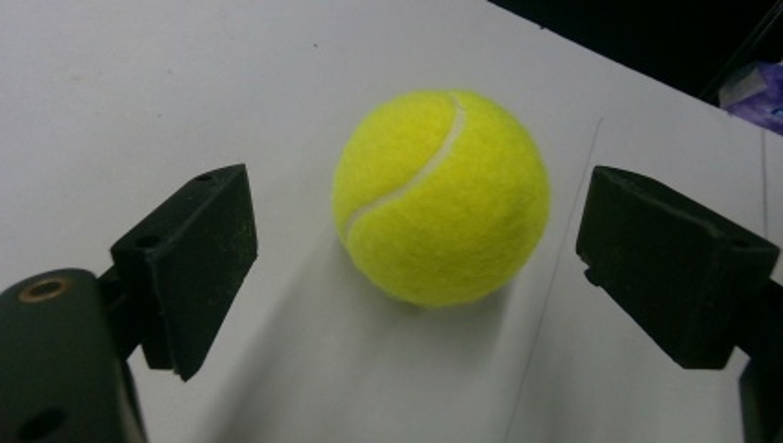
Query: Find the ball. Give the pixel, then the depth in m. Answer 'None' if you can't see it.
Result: <442, 196>, 0.097 m
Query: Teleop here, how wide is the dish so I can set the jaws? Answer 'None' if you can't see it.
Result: None
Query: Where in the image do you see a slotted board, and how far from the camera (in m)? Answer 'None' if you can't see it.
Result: None
